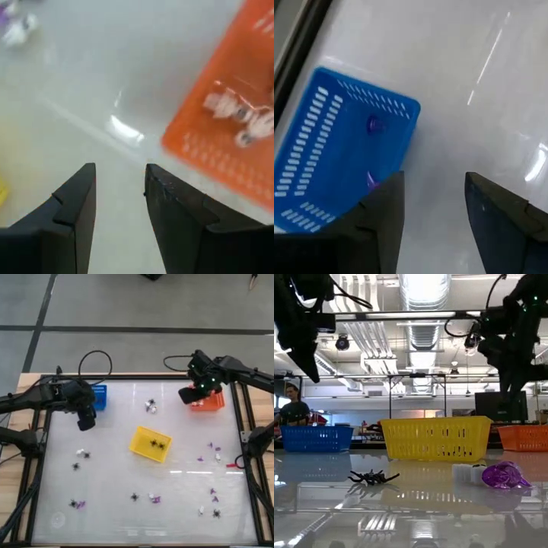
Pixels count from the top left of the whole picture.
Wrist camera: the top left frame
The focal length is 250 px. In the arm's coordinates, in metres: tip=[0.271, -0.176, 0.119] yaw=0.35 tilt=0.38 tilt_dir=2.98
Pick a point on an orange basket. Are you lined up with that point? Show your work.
Orange basket: at (272, 114)
Spot straight below the gripper: (158, 135)
Error right in the picture ≈ 0.083 m
Error up in the picture ≈ 0.022 m
Picture right, in the arm's axes = (cos(yaw), sin(yaw)) = (cos(0.35), sin(0.35)) = (0.939, 0.343)
Picture up, in the arm's axes = (-sin(yaw), cos(yaw)) = (-0.343, 0.939)
Move = error right * picture right + error up * picture up = 0.083 * (0.939, 0.343) + 0.022 * (-0.343, 0.939) = (0.070, 0.049) m
Goal = tip + move = (0.271, -0.176) + (0.070, 0.049) = (0.341, -0.127) m
Length of the move = sqrt(0.070^2 + 0.049^2) = 0.085 m
Lined up (within 0.02 m)? 0.085 >= 0.02, so no
